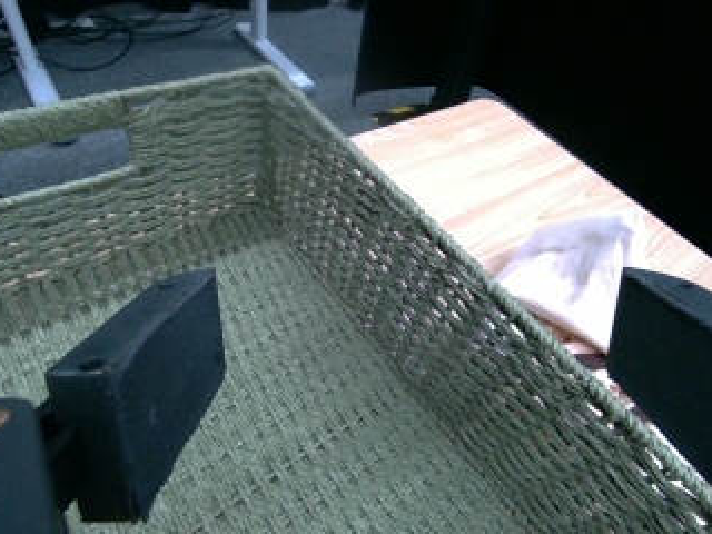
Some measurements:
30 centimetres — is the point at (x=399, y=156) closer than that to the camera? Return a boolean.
False
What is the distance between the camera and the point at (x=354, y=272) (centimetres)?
Roughly 30.3 centimetres.
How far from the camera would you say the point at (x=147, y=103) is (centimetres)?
Roughly 27.3 centimetres.
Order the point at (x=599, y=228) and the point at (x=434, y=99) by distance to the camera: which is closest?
The point at (x=599, y=228).
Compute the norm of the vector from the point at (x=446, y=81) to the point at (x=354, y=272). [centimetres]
Roughly 129.7 centimetres.
